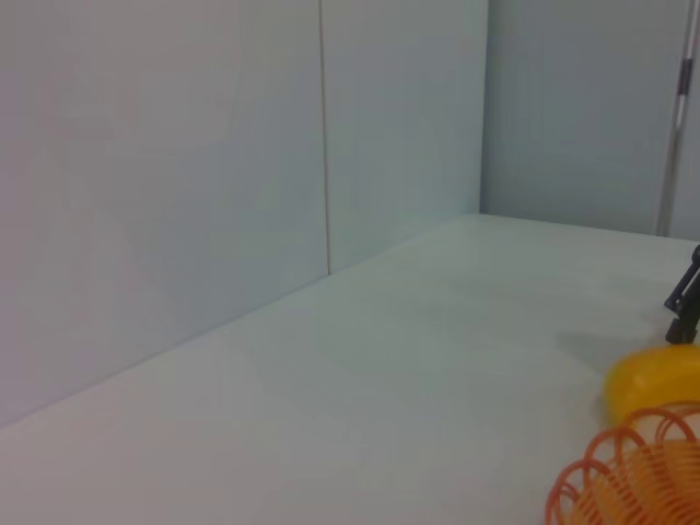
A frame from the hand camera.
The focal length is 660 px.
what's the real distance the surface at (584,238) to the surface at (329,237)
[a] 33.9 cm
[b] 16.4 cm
[a]
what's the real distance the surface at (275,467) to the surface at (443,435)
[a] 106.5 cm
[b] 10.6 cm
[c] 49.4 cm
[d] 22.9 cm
[b]
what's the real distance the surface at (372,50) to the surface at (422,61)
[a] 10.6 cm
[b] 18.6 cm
[a]
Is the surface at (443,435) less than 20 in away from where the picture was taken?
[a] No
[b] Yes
[b]
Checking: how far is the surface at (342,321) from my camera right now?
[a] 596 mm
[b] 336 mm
[a]
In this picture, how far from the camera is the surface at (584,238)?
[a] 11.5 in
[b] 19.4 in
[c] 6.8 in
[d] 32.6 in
[d]
